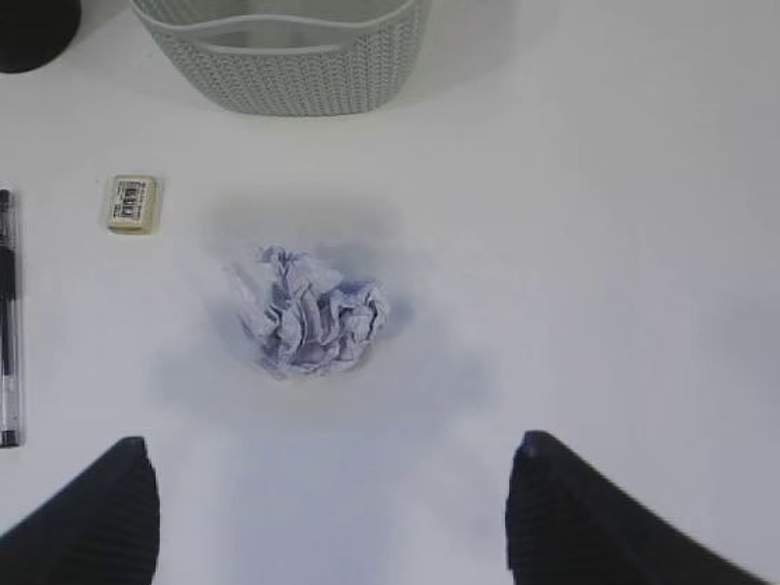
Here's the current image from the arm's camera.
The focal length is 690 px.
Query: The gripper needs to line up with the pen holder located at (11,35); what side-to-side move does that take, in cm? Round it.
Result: The TCP must translate sideways to align with the pen holder located at (11,35), by 18cm left.
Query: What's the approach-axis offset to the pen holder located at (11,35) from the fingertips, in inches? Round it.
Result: The approach depth from the fingertips to the pen holder located at (11,35) is about 14in.
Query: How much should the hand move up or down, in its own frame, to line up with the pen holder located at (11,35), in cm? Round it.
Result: The TCP, moving up or down in the tool frame to center on the pen holder located at (11,35), needs to go 5cm up.
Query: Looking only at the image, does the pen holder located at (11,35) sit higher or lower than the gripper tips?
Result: In the image, the pen holder located at (11,35) appears higher than the gripper tips.
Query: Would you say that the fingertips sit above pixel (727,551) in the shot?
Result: Yes.
